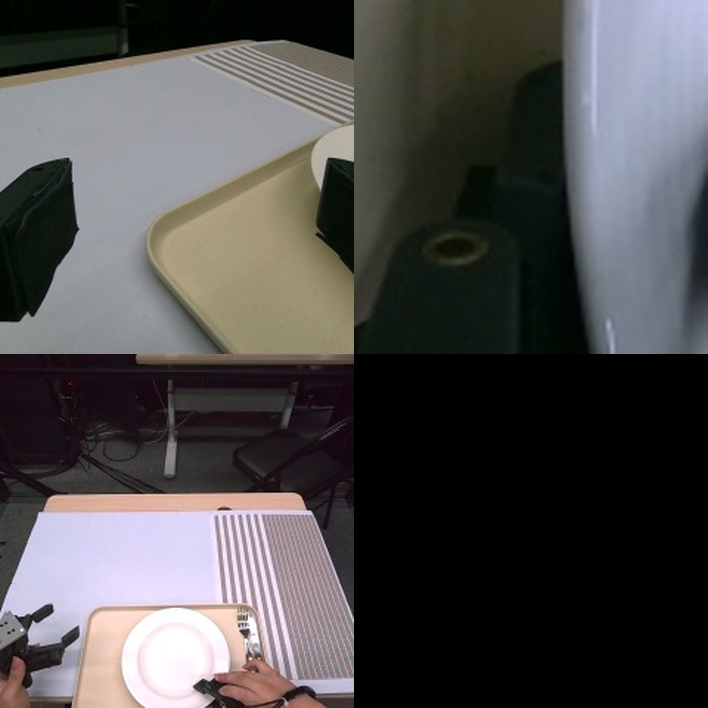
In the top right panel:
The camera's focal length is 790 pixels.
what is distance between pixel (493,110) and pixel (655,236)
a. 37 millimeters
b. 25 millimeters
a. 37 millimeters
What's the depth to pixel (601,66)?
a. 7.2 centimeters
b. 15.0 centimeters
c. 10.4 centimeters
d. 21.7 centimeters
a. 7.2 centimeters
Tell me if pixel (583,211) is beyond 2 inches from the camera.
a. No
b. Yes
b. Yes
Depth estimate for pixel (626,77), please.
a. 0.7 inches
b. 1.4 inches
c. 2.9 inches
c. 2.9 inches
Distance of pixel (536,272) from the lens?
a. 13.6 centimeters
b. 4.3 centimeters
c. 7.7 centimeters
c. 7.7 centimeters
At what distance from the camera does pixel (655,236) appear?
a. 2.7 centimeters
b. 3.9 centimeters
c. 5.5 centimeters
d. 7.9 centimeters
d. 7.9 centimeters
